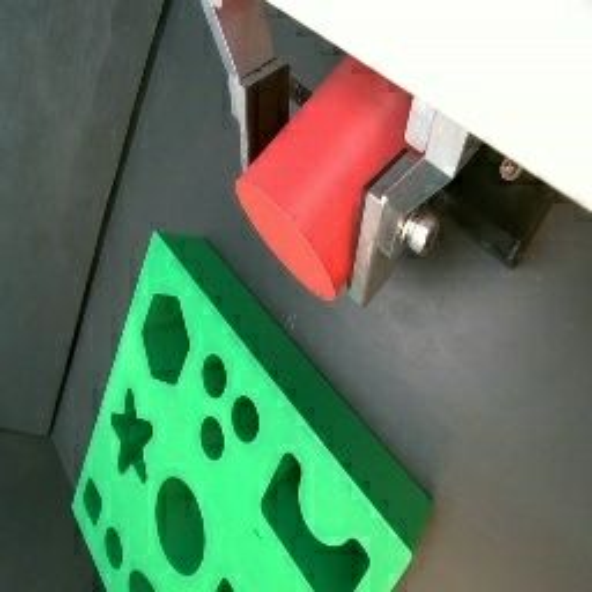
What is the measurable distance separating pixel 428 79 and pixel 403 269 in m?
0.154

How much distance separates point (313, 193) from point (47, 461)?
0.477 metres

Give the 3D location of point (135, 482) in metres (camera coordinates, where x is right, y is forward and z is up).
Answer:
(-0.123, 0.287, -0.110)

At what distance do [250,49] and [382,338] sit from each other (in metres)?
0.145

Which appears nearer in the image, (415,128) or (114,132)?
(415,128)

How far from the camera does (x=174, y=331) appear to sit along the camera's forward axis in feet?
0.994

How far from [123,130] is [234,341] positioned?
0.755ft

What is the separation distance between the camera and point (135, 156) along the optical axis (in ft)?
1.183

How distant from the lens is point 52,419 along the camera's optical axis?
0.454m

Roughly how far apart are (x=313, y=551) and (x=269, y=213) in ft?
0.538

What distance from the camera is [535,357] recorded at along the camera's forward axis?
0.603 ft

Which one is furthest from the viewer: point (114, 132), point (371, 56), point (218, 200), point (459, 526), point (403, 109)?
point (114, 132)

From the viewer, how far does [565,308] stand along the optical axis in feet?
0.580

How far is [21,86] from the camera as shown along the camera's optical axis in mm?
326

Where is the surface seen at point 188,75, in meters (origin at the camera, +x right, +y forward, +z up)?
(-0.089, 0.318, 0.148)

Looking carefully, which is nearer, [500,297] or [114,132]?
[500,297]

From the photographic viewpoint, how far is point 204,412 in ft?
0.796

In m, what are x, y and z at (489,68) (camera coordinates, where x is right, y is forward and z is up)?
(0.035, 0.063, 0.030)

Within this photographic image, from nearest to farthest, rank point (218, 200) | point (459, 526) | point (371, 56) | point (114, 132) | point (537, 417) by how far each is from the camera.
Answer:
point (371, 56), point (537, 417), point (459, 526), point (218, 200), point (114, 132)

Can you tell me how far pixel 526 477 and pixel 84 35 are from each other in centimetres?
41.6

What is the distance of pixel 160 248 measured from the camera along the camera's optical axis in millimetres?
266

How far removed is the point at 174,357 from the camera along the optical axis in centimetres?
29.4
